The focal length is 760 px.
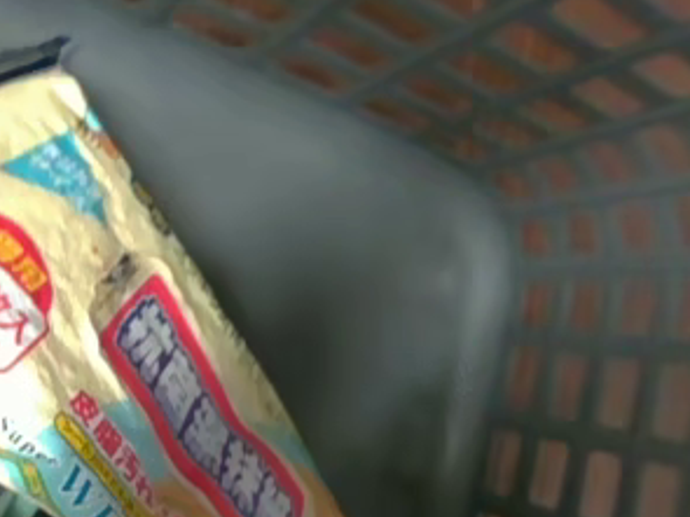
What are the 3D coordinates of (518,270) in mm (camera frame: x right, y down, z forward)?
(73, 5, 326)

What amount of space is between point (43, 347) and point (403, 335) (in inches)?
6.99

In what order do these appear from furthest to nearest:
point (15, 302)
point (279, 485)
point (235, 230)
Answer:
point (235, 230) → point (279, 485) → point (15, 302)

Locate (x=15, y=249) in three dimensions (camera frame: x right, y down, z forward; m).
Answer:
(-0.071, -0.002, 0.161)

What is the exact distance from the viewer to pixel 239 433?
0.205 metres

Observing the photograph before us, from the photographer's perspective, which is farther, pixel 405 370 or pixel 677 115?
pixel 405 370

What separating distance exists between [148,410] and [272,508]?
0.052 meters

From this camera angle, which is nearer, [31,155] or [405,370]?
[31,155]

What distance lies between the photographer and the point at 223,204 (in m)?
0.272

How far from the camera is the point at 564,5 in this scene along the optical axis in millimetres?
204

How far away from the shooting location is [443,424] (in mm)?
318

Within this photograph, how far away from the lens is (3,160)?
0.172 m

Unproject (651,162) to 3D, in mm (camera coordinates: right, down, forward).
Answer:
(104, -32, 263)

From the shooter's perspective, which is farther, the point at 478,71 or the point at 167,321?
the point at 478,71

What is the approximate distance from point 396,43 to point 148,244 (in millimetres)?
97

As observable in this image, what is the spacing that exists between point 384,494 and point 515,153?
0.468 ft

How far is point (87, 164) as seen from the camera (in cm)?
19.4

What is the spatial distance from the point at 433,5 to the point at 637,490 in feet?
0.573

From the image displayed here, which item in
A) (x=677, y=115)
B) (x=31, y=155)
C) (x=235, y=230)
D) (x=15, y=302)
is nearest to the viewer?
(x=15, y=302)

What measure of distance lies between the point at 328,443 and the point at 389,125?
12.3 cm

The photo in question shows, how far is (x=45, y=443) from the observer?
0.148 metres

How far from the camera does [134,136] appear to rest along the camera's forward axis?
25.6 cm

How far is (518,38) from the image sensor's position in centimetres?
22.1
